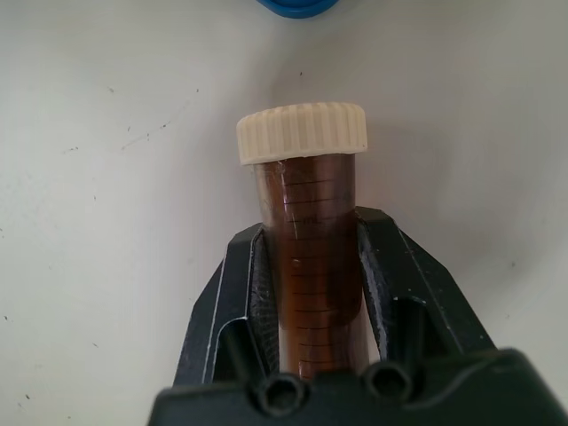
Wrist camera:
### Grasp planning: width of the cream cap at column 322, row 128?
1.2cm

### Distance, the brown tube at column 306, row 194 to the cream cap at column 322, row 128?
1.6cm

